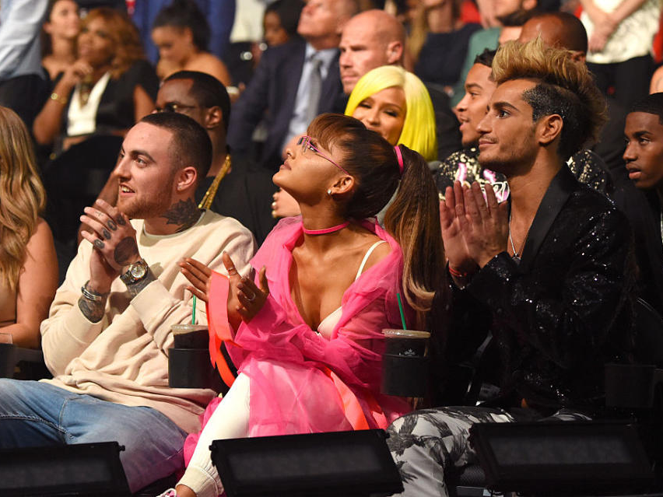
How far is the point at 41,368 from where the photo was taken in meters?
7.59

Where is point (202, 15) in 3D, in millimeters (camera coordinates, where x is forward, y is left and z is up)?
(14955, 916, 1660)

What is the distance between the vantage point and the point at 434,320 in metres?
6.77

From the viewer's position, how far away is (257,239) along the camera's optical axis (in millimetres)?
9884

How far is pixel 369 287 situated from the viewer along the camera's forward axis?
6.30 m

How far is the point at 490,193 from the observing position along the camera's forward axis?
6.43 m

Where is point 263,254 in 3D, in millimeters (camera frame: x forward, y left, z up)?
(6813, 221, -20)

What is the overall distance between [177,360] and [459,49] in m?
8.57

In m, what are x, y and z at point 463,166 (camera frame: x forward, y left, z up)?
(9.31, -0.58, 0.37)

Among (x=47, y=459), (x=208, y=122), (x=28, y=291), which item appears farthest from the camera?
(x=208, y=122)

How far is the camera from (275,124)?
1349 centimetres

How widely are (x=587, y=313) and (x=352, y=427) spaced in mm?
770

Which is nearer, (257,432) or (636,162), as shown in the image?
(257,432)

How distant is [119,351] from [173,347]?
2.54 ft

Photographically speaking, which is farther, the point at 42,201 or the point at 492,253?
the point at 42,201

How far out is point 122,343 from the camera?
23.4 ft

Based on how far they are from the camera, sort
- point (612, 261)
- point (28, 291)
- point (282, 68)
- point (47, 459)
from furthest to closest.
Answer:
point (282, 68), point (28, 291), point (612, 261), point (47, 459)

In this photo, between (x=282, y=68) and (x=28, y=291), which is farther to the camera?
(x=282, y=68)

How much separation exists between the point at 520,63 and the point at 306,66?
6806 millimetres

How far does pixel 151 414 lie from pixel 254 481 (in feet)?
5.36

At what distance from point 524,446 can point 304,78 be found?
8.40 metres

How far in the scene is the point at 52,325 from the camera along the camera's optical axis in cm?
728

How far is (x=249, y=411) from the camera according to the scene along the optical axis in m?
6.00
